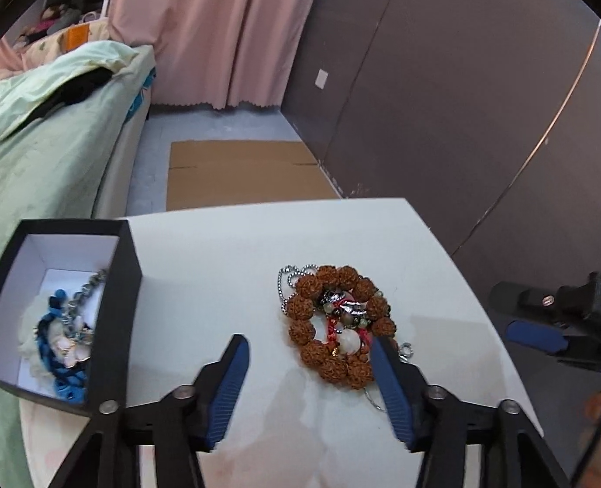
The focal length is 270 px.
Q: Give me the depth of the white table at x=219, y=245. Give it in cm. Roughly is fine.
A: 22
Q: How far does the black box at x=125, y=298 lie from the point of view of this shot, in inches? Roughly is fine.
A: 6
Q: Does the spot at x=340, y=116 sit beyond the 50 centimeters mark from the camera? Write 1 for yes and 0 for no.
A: 1
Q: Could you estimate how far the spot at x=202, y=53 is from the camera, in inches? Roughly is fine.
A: 43
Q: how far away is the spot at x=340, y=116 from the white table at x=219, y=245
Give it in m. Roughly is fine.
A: 1.01
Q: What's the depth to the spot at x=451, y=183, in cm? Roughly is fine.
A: 62
